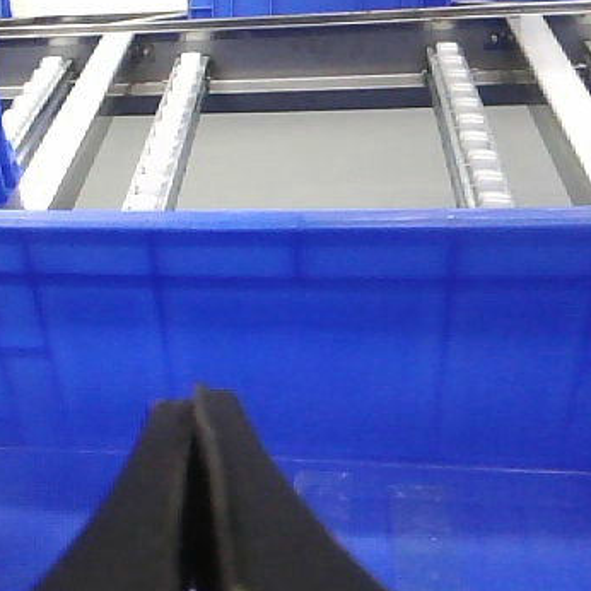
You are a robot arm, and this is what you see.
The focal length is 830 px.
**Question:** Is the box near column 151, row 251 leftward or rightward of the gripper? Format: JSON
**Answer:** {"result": "left"}

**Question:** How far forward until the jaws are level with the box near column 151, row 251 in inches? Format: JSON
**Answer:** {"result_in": 10.4}

